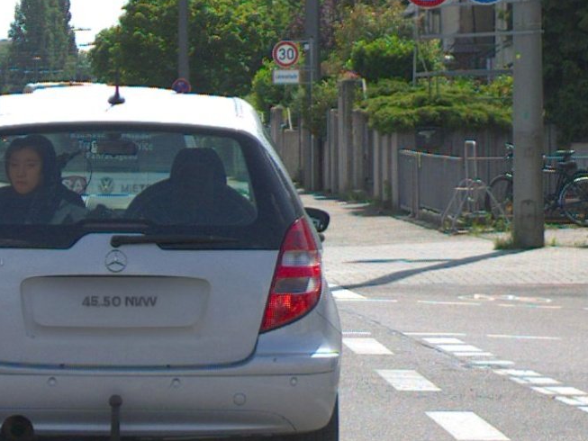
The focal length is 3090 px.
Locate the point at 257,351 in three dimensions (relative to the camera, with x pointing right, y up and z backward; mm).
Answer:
(-131, -469, -11133)

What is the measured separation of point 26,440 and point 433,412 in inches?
176

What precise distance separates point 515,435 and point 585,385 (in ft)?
10.1

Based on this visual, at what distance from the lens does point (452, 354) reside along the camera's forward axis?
66.1ft

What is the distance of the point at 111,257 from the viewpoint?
11.1m

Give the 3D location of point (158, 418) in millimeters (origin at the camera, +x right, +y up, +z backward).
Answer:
(-486, -703, -11039)

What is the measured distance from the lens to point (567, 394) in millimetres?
16764

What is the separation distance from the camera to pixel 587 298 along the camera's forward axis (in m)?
27.1

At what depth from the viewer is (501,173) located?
41.2m

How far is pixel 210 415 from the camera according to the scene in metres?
11.1

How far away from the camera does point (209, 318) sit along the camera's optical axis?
10996 millimetres

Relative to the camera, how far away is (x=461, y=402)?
635 inches

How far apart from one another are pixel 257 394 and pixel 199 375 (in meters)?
0.22

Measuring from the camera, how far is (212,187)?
12.2m

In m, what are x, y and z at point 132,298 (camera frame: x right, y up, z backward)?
(-0.58, -0.28, -11.09)
